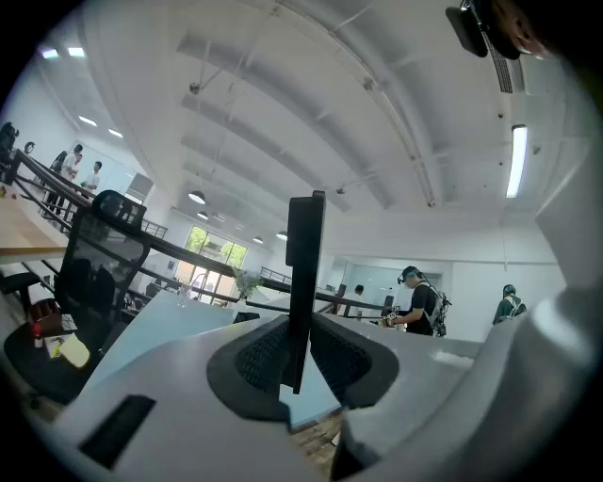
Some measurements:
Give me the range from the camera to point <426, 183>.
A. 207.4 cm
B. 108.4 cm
A
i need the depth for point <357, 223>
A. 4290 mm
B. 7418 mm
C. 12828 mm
A
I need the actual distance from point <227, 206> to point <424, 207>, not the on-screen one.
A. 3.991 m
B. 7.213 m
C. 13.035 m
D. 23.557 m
B
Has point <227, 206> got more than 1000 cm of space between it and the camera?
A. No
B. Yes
A
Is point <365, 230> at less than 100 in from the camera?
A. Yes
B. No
B
